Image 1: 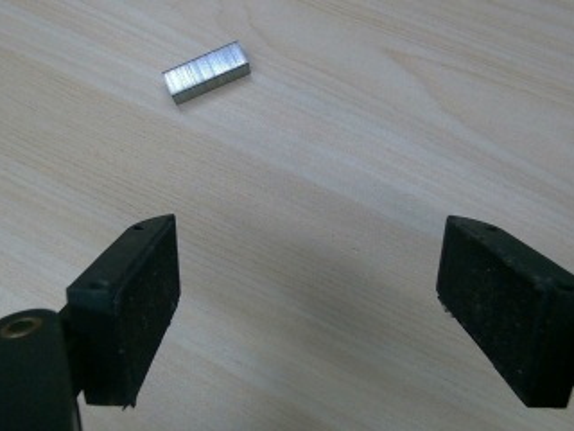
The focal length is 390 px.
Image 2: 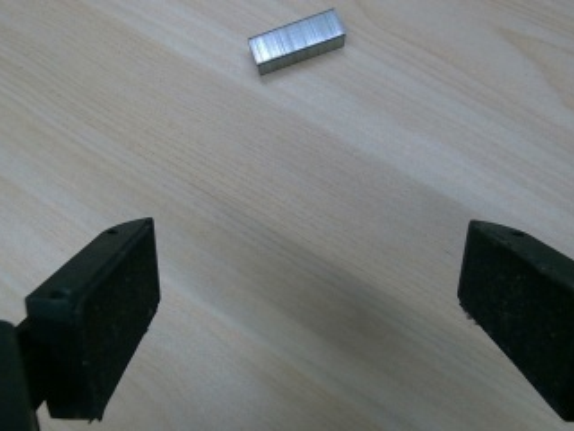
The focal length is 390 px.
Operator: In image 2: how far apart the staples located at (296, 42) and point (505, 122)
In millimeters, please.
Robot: 83
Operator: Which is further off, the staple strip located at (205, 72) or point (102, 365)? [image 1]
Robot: staple strip located at (205, 72)
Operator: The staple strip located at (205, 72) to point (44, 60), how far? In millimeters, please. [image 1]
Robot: 80
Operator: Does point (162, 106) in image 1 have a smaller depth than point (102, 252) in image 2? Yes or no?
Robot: No.
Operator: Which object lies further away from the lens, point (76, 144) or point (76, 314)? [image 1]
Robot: point (76, 144)
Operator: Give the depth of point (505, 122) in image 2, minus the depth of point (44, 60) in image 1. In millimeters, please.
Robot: -28
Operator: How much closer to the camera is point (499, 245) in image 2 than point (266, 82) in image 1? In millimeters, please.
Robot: 86
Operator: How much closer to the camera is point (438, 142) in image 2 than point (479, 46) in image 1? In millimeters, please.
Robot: 25
